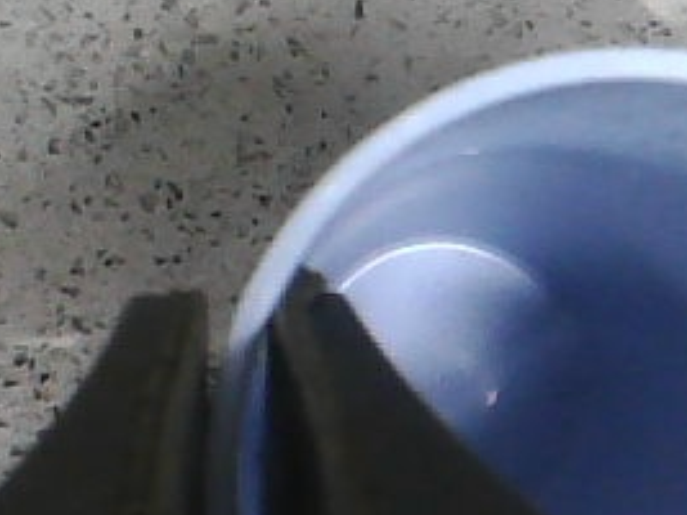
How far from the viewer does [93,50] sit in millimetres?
211

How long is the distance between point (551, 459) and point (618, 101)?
7.9 centimetres

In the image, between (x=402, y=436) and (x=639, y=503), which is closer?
(x=402, y=436)

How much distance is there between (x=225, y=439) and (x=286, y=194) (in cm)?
10.5

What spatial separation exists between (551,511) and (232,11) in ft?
0.312

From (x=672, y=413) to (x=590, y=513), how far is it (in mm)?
21

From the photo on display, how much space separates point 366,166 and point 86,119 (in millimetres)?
101

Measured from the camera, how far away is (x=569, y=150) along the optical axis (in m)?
0.154

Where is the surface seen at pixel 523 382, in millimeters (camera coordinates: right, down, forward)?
(27, 19, 203)

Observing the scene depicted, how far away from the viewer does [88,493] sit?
8.4 cm

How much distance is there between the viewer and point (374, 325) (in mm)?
202

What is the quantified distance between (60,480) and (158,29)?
139 mm

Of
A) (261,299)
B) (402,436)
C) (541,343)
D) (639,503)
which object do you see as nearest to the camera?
(402,436)

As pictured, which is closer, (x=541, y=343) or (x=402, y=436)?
(x=402, y=436)

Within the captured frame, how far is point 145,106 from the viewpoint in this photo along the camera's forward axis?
0.213 metres

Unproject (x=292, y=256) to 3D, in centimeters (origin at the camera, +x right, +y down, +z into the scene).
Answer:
(-0.5, 0.0, 11.8)

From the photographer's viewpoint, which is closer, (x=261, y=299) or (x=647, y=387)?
(x=261, y=299)

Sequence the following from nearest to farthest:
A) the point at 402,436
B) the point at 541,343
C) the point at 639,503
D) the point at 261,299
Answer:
the point at 402,436 < the point at 261,299 < the point at 639,503 < the point at 541,343

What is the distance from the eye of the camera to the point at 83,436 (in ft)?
0.303

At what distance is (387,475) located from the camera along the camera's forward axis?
0.088 m

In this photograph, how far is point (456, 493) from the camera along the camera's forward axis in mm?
86

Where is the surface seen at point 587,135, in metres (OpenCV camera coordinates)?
(0.028, -0.014, 0.147)

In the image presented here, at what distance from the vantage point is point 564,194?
0.170 meters
